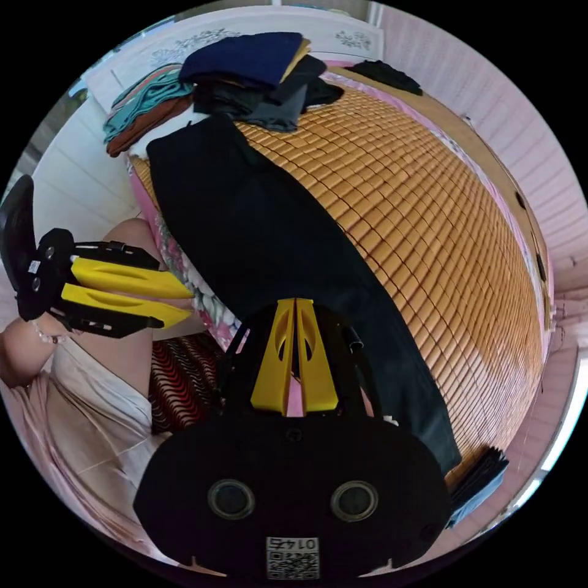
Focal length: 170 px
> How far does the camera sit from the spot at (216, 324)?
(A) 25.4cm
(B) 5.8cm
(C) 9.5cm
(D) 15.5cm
(A) 25.4cm
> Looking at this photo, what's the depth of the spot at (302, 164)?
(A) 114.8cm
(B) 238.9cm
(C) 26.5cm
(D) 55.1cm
(C) 26.5cm
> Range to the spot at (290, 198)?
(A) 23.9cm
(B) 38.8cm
(A) 23.9cm
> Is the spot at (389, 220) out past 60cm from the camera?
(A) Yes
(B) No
(B) No
